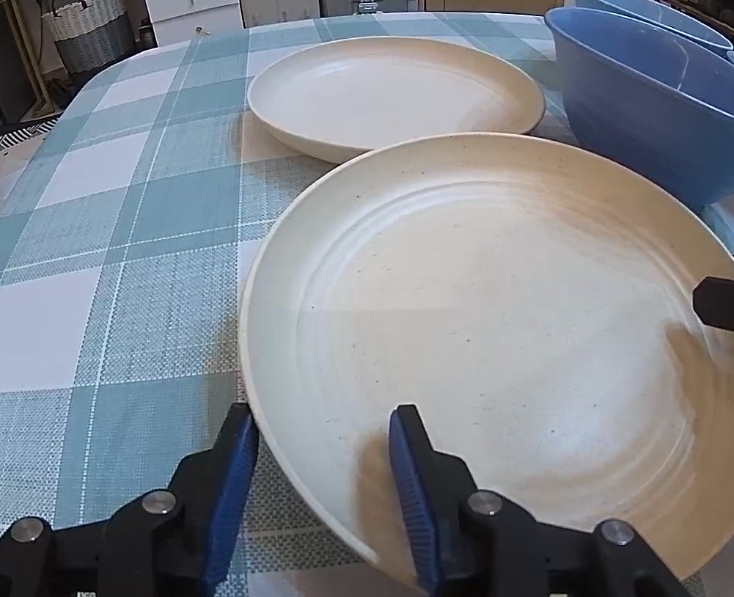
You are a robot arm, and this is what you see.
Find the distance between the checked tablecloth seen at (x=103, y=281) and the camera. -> Roughly 24 centimeters from the viewpoint.
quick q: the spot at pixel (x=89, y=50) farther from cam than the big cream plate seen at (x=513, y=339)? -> Yes
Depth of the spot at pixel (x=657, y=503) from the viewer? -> About 13 centimeters from the camera.
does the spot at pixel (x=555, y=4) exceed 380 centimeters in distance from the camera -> No
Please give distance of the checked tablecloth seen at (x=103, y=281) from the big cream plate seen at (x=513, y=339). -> Around 23 centimeters.
